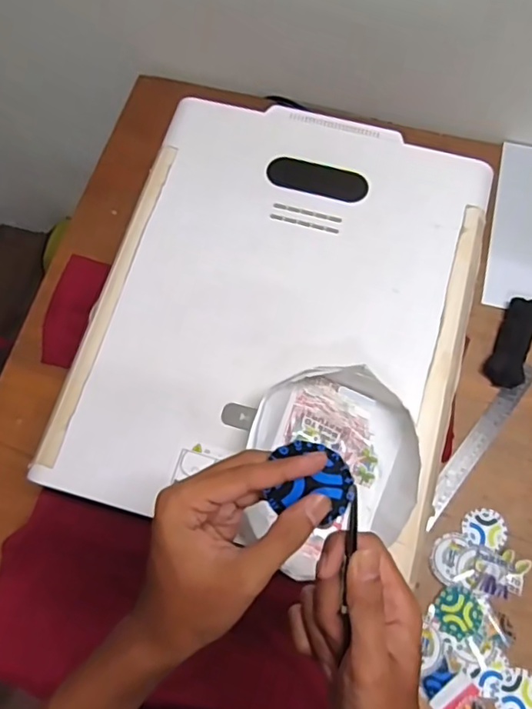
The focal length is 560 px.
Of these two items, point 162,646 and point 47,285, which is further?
point 47,285

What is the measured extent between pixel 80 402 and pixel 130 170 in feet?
1.518

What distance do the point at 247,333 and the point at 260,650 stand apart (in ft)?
1.255

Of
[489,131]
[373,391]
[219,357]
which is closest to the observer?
[373,391]

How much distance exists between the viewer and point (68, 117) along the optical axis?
80.96 inches

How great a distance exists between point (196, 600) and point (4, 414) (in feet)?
1.793

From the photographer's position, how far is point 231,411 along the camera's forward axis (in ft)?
1.926

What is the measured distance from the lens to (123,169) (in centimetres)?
89.8

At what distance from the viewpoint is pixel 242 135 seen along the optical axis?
0.699 m

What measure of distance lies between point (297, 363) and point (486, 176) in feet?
1.076

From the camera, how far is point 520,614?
67.1 centimetres

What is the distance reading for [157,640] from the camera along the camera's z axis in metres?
0.314

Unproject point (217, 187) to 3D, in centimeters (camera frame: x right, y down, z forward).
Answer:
(-5.8, -20.2, 67.6)

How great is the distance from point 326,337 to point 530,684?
1.534ft

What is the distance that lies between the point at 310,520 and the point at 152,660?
0.386ft

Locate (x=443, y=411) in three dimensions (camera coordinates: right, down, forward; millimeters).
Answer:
(187, 60, 592)

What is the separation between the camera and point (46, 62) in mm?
1898

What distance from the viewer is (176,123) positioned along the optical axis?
2.349 feet

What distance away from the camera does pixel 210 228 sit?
2.171 feet

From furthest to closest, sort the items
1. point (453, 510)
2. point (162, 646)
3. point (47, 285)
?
point (47, 285) → point (453, 510) → point (162, 646)

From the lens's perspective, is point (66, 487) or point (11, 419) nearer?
point (66, 487)

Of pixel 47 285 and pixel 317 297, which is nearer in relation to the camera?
pixel 317 297

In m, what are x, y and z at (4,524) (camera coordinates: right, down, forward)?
(-0.336, 0.219, 0.721)
